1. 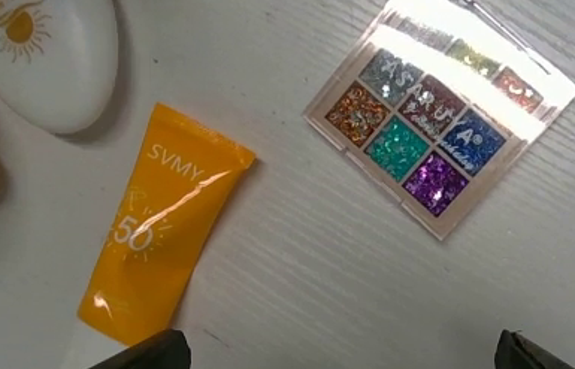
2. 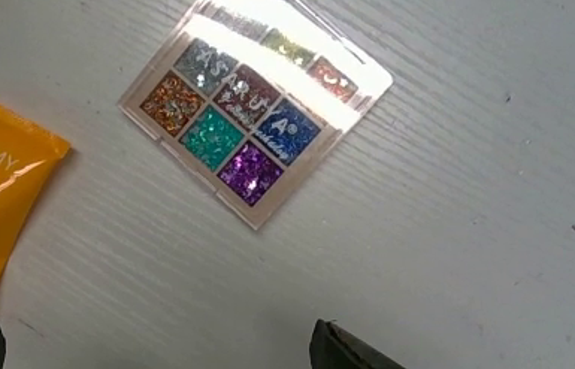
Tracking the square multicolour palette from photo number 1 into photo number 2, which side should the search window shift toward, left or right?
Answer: Left
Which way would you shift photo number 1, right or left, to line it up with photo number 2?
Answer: Left
